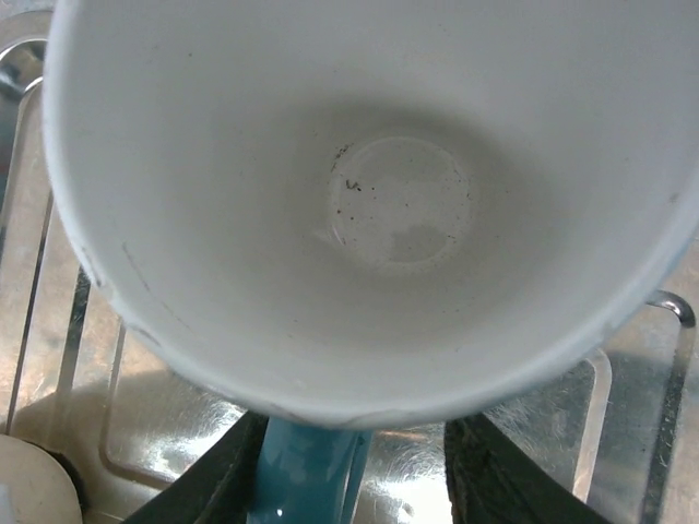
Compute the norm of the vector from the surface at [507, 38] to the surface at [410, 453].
12.8 cm.
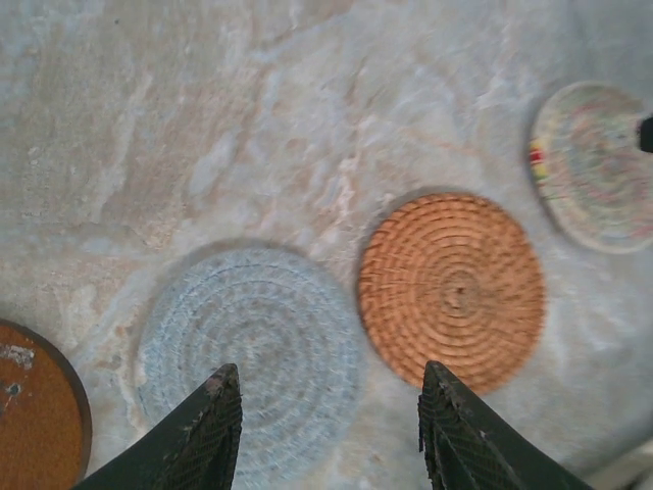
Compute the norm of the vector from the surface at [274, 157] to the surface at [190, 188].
4.5 cm.
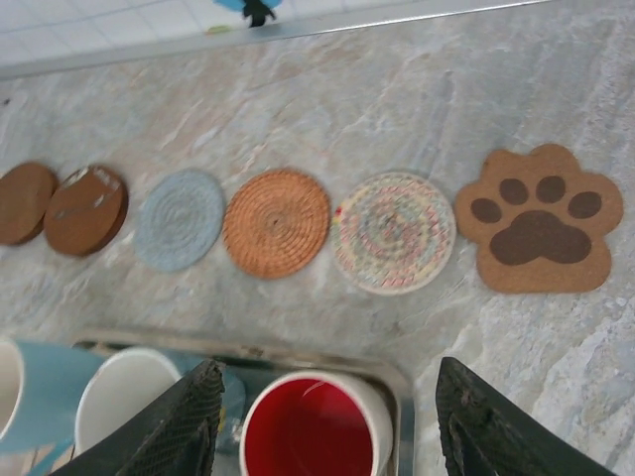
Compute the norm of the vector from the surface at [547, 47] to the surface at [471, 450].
38.2 cm.
